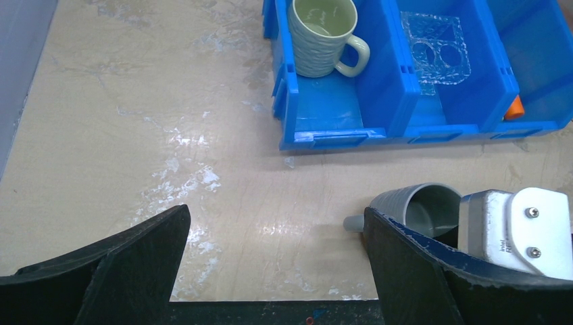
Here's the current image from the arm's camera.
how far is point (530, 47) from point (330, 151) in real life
15.7 inches.
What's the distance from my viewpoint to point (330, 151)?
16.8 inches.
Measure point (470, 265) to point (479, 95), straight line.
16.9 inches.
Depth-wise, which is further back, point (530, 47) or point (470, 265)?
Point (530, 47).
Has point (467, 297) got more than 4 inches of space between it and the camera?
No.
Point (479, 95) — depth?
16.5 inches.
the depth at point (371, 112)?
16.6 inches.
